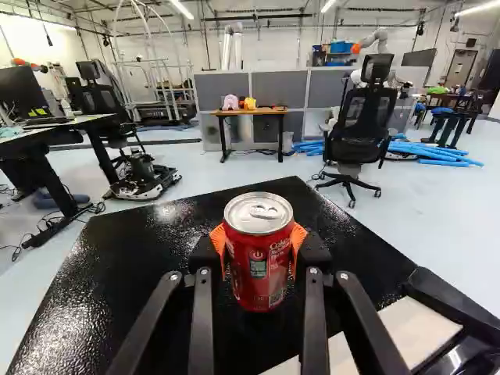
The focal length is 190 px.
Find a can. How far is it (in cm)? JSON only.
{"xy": [258, 224], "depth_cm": 14.1}
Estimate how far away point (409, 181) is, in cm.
211.8
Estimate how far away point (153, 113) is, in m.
4.811
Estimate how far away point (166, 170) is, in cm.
221.7
